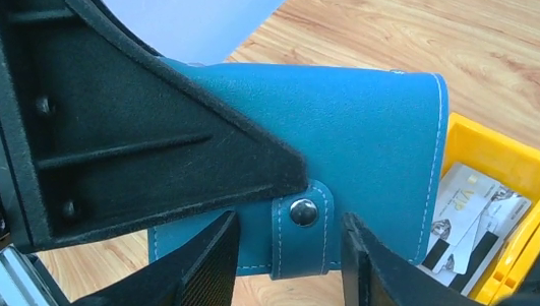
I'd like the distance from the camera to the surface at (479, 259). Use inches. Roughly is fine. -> Roughly 16 in.
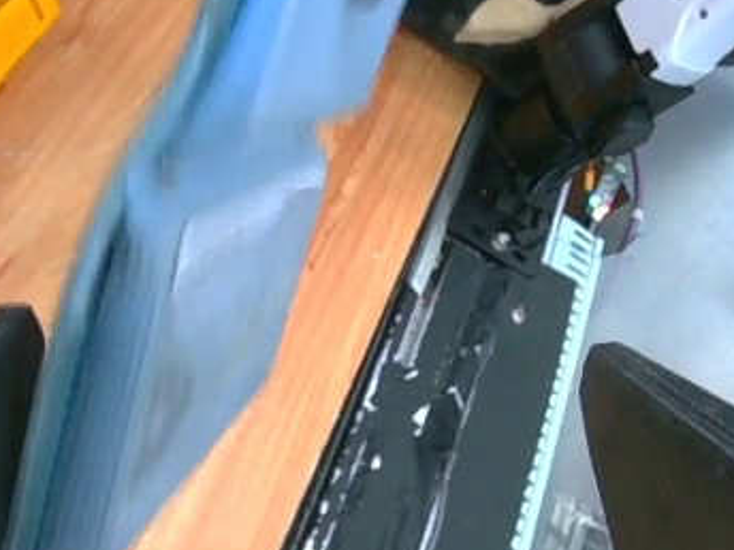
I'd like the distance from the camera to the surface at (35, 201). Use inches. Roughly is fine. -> Roughly 19 in.
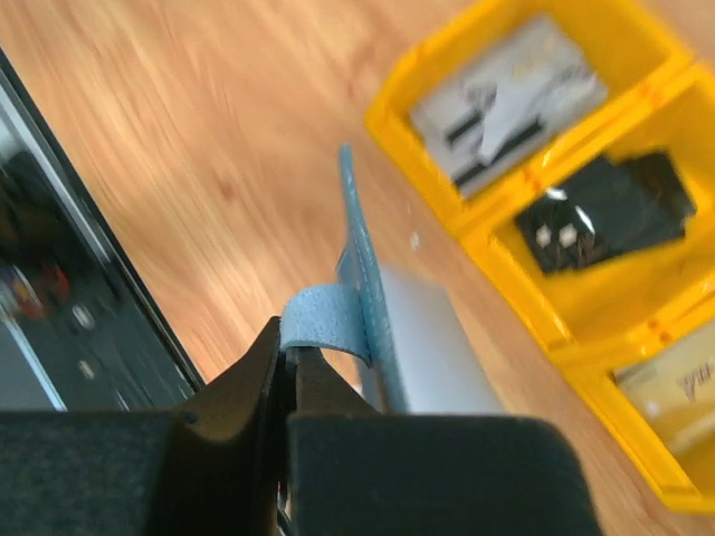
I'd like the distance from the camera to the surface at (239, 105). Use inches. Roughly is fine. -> Roughly 17 in.
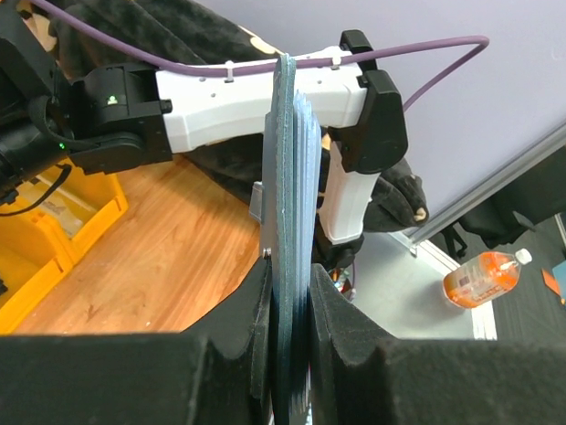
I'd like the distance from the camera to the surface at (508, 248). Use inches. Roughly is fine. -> Roughly 131 in.
